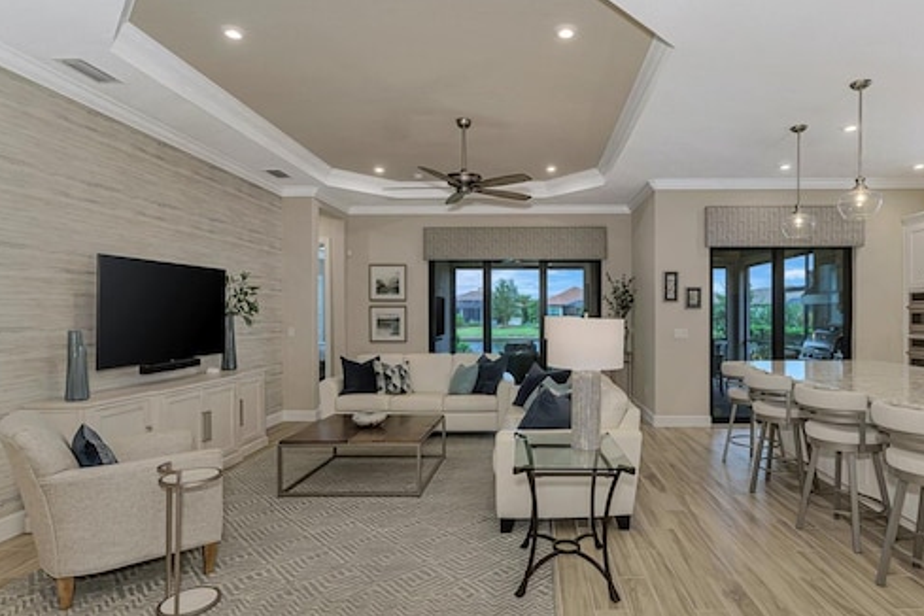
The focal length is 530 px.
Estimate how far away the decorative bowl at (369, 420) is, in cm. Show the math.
Edge pixels: (351, 418), (388, 417)
True size ≈ 31.5 cm
Size in the image = sqrt((388 - 351)^2 + (418 - 417)^2) = 37 px
Depth = focal length * true size / size in the image = 530 * 31.5 / 37 = 451.2 cm
